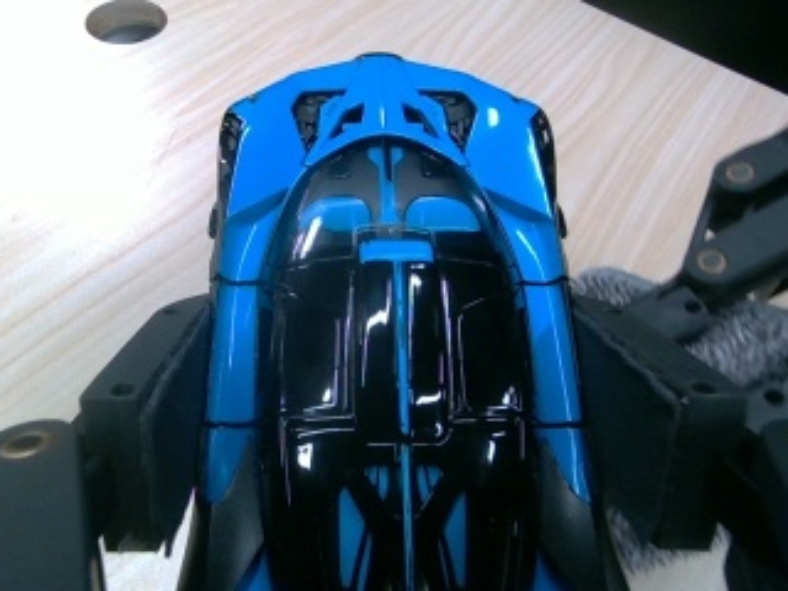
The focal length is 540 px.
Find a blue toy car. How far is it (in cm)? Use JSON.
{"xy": [395, 456], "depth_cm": 7.4}
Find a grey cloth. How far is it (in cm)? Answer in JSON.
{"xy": [759, 343], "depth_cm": 10.9}
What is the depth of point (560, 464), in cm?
7.8
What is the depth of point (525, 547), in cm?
7.4
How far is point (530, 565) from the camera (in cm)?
7.3
